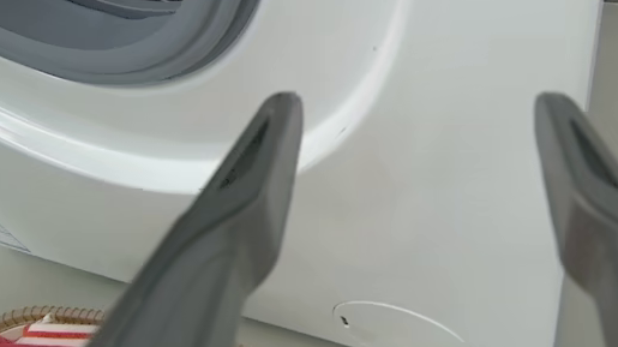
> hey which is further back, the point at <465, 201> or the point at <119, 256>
The point at <119, 256>
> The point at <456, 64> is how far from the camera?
234 millimeters
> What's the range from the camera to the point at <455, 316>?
421 millimeters
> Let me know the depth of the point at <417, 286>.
403 millimeters
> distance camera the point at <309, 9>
272 millimeters
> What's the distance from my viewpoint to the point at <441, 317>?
430 millimeters
